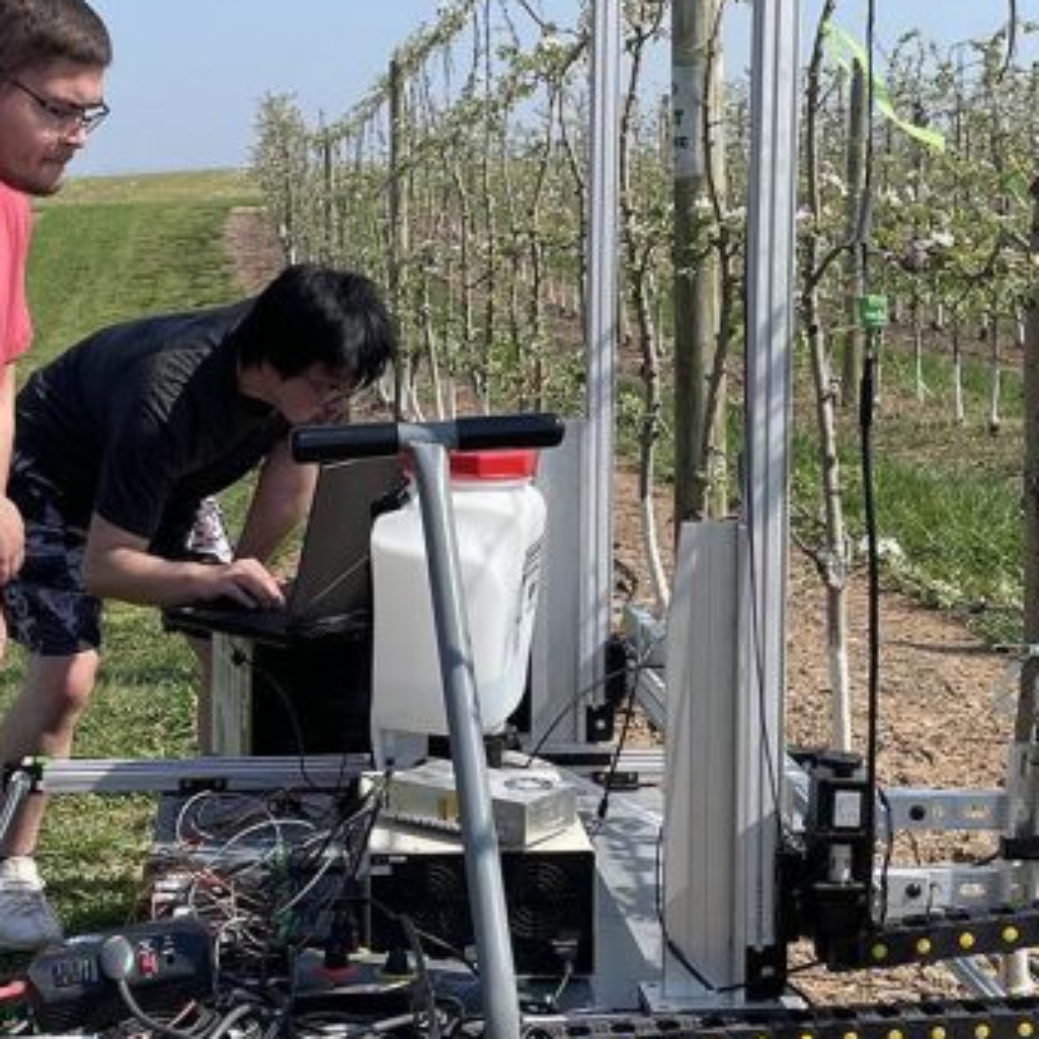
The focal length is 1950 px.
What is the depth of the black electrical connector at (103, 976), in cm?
236.1
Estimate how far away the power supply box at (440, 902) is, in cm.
261.5
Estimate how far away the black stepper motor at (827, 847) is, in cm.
228.3
